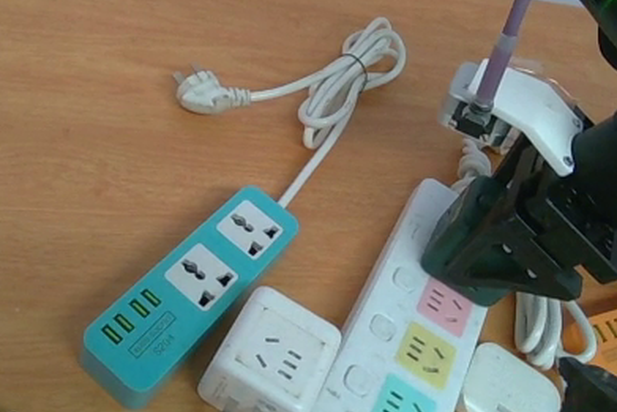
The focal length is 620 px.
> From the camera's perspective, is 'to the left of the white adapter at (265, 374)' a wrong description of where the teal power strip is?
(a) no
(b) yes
(a) no
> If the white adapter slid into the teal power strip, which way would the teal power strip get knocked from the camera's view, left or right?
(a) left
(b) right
(a) left
